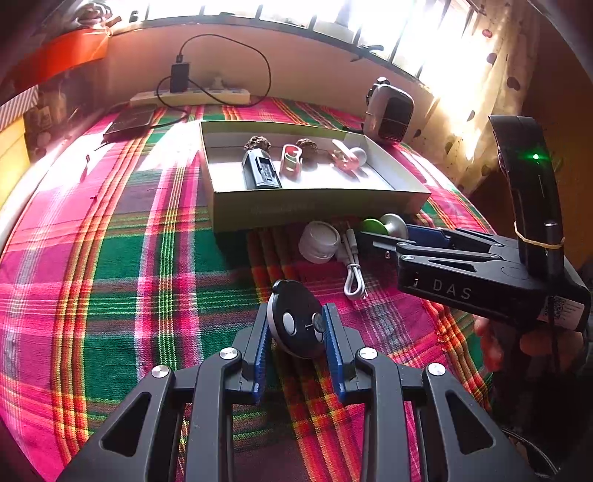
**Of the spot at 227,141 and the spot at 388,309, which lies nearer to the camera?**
the spot at 388,309

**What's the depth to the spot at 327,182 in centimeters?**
24.4 centimetres

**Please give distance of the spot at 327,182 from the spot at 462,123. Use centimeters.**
76.5 centimetres

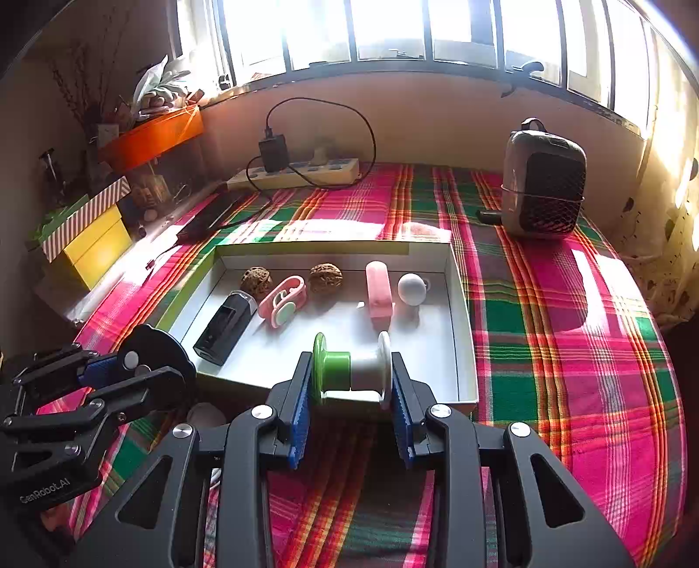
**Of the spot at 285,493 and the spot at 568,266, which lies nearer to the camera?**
the spot at 285,493

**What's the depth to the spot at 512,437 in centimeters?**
6.0 centimetres

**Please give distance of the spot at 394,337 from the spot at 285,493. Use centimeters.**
13.6 centimetres

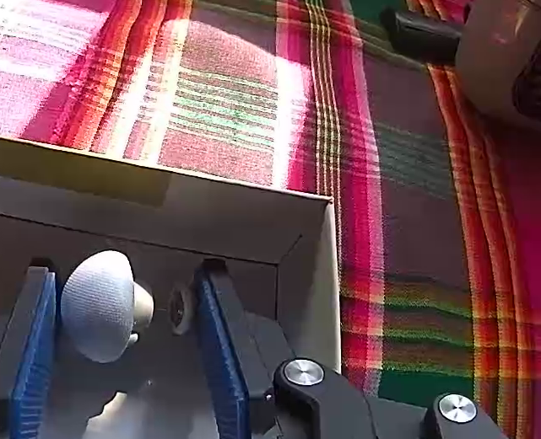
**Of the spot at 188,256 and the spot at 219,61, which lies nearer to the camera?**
the spot at 188,256

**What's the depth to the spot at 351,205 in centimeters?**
17.1 centimetres

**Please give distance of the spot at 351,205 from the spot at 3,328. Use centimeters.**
11.7 centimetres

